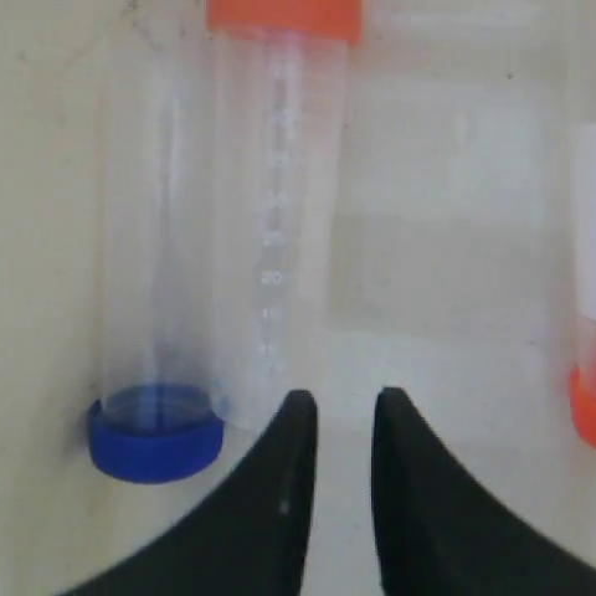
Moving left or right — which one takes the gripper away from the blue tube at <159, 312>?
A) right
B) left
A

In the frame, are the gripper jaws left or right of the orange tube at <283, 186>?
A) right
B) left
A

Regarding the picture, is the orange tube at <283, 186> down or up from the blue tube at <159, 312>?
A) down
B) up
B

